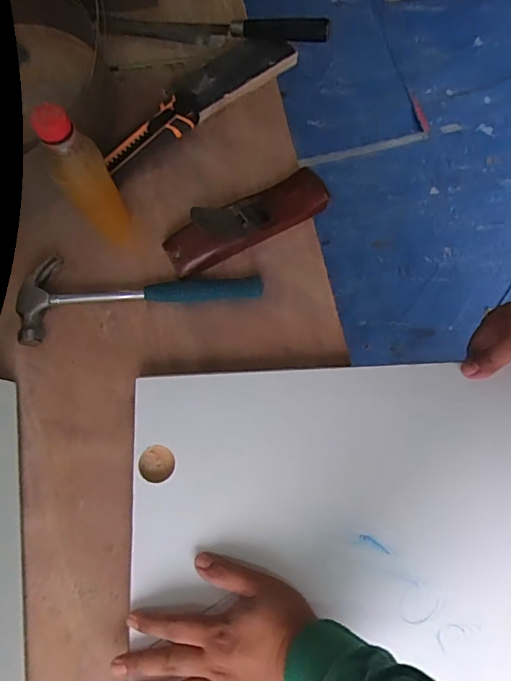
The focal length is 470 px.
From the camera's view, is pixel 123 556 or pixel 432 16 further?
pixel 432 16

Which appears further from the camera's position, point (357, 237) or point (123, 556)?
point (357, 237)

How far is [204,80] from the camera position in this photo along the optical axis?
59.3 centimetres

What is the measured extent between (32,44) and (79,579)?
67.7 cm

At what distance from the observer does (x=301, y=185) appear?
1.773ft

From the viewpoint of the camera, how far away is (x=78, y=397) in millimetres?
496

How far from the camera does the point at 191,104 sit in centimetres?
57.3

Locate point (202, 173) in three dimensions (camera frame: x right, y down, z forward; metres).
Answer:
(-0.066, -0.208, 0.582)

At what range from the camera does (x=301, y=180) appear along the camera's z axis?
0.544 m

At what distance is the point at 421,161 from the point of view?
1324 mm

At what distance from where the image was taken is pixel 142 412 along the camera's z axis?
0.473 metres

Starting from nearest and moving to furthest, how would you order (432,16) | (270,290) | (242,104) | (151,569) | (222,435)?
(151,569) < (222,435) < (270,290) < (242,104) < (432,16)

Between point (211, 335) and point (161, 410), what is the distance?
9.7cm

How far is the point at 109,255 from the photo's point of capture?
535 mm

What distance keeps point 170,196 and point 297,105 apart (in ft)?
3.238

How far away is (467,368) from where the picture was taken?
0.476 m

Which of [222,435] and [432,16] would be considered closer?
[222,435]

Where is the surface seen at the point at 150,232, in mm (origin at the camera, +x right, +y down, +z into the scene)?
(-122, -126, 546)

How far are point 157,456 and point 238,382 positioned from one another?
10.9cm

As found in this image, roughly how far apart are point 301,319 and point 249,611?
28.9 centimetres

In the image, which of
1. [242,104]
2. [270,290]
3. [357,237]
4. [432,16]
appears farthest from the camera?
[432,16]

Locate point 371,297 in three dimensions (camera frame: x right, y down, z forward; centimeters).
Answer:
(29.7, -11.0, 119.7)

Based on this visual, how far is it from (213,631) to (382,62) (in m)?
1.538
